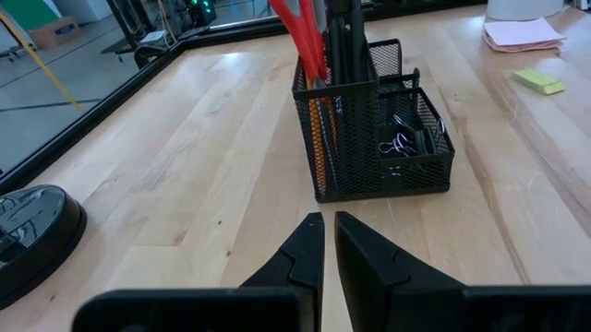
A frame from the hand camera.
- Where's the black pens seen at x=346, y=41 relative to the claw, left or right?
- right
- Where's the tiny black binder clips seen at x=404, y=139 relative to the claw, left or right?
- right
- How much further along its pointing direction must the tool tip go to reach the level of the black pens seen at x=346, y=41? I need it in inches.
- 5.6in
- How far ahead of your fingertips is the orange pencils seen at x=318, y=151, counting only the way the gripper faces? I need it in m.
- 0.108m
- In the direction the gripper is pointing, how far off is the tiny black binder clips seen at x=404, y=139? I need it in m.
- 0.156m
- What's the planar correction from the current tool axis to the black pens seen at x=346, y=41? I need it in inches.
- right 1.0in, up 2.7in
